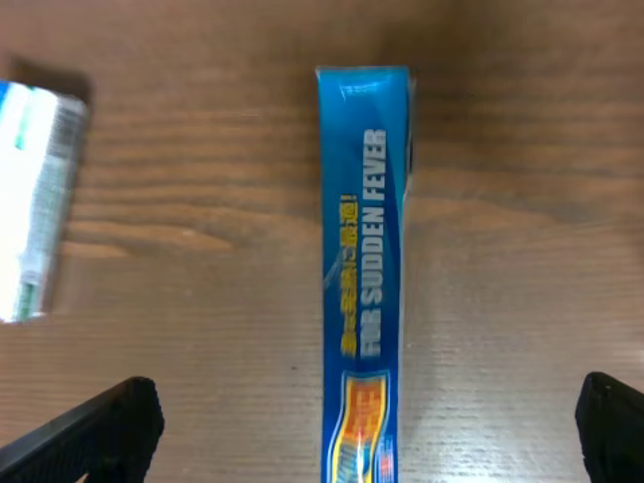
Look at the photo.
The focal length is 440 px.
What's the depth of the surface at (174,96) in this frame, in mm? ~241 mm.
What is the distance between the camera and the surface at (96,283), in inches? ~10.0 in.
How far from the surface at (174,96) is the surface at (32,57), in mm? ~90 mm.
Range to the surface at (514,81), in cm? ~20.2 cm.
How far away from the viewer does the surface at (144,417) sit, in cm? ~9.3 cm.
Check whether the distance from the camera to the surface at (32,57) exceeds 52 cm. No.
